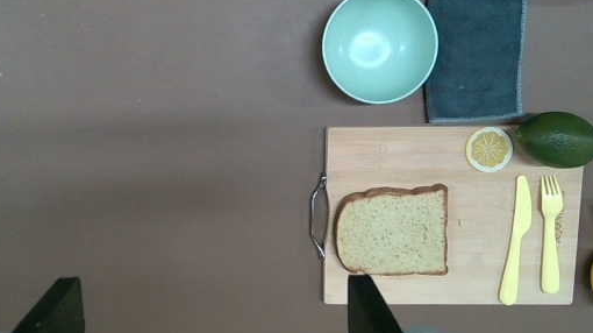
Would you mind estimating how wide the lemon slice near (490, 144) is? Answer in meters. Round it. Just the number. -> 0.06
